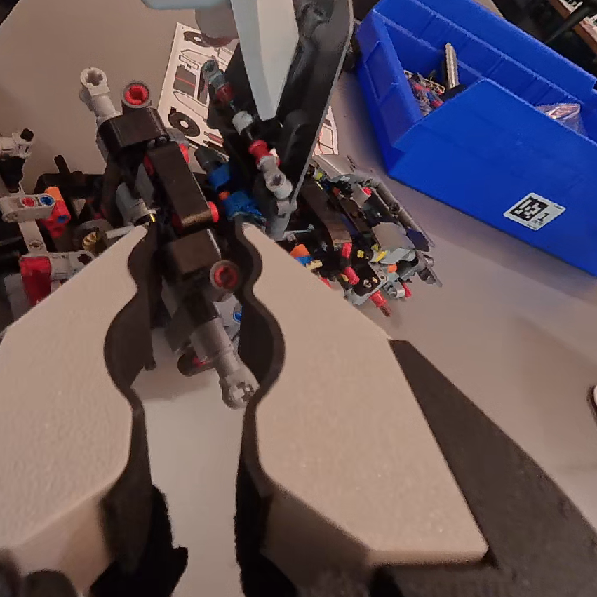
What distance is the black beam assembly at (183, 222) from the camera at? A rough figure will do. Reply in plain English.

Around 5 in.

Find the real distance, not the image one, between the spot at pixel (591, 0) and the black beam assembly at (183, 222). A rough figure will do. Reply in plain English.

My estimate is 110 in.

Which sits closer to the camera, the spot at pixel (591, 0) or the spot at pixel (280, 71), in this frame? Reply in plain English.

The spot at pixel (280, 71), it seems.

